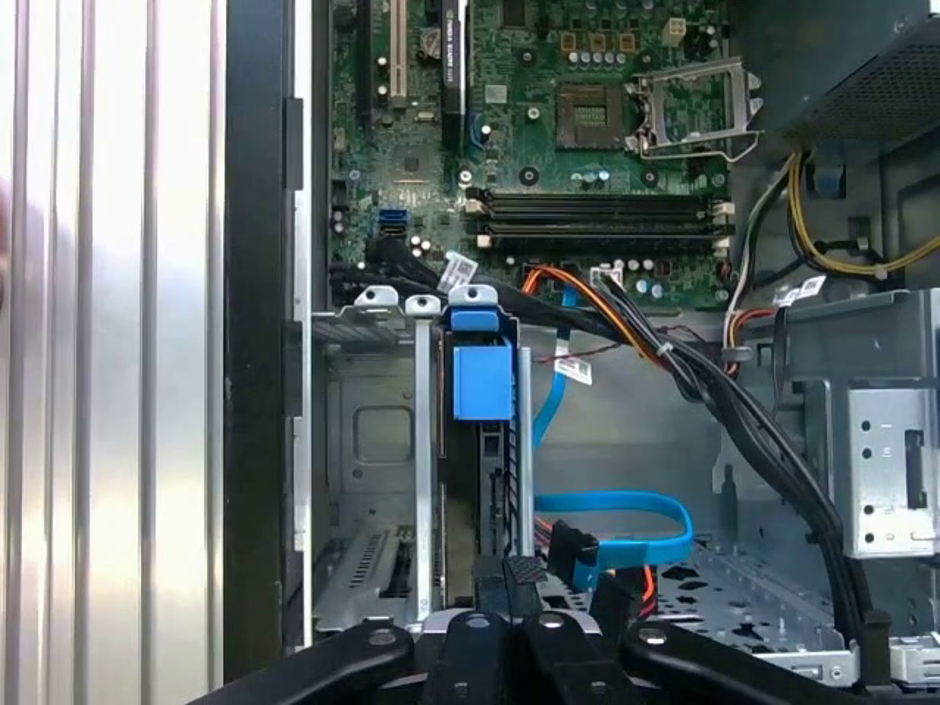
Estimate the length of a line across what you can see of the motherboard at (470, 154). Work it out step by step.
True span ≈ 23.2 cm
Endpoints: (332, 154), (721, 154)
Span in pixels = 721 − 332 = 389 px
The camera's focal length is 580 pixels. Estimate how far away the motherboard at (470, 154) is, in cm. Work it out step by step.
Depth = focal length × true span / span in pixels = 580 × 23.2 / 389 = 34.6 cm
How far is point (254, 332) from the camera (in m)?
0.187
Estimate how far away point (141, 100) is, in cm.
36.4
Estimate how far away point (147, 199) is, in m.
0.361
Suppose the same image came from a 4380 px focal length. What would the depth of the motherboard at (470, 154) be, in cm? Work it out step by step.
Depth = focal length × true span / span in pixels = 4380 × 23.2 / 389 = 261.2 cm
